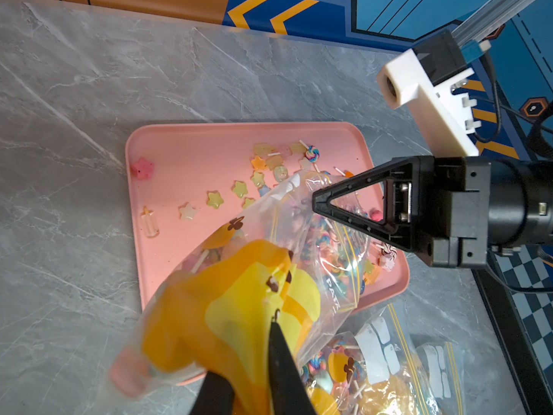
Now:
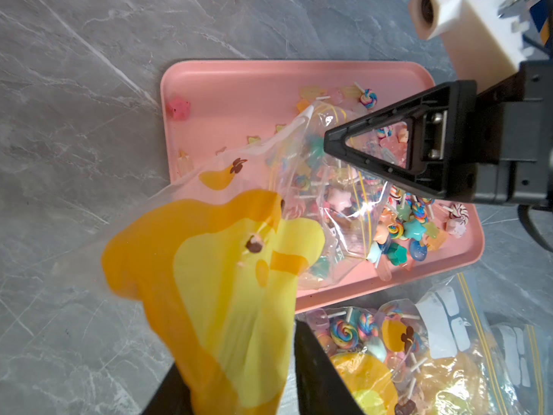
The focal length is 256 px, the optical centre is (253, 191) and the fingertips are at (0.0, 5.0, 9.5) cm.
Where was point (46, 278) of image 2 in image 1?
[2, 347]
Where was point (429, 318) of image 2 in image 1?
[365, 348]
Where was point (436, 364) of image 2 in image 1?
[374, 388]
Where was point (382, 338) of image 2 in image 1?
[328, 371]
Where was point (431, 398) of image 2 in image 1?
out of view
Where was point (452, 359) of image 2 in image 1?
[386, 382]
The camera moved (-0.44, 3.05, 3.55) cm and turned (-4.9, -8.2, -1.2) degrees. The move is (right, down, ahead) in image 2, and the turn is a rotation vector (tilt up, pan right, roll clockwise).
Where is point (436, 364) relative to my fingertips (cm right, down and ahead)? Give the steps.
Same point in image 1: (374, 388)
Lens distortion: small
Without the rotation = (374, 388) rotated by (4.9, 8.2, 1.2) degrees = (409, 372)
Disparity in x = 409 − 436 = -27 px
Pixels from centre = 409 − 253 = 156 px
Depth = (focal length × move right − pixels from centre × move ahead) / disparity = (256 × (-0.44) − 156 × 3.55) / (-27) = (-112.64 − 553.8) / (-27) = -666.44 / (-27) = 24.7 cm
Right of the camera ≈ 17.7 cm
Down from the camera ≈ 15.6 cm
From the fingertips = (right, down, depth) − fingertips = (17.7, 15.6, 24.7) − (0.0, 5.0, 9.5) = (17.7, 10.6, 15.2) cm
Is that point where the fingertips would close? no
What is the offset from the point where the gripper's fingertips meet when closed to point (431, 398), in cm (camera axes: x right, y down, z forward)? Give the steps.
Same point in image 1: out of view, so can't triangulate
Depth by eye ≈ 24.4 cm
Right of the camera ≈ 17.0 cm
Down from the camera ≈ 18.5 cm
From the fingertips = (right, down, depth) − fingertips = (17.0, 18.5, 24.4) − (0.0, 5.0, 9.5) = (17.0, 13.5, 14.9) cm
Is that point where the fingertips would close? no
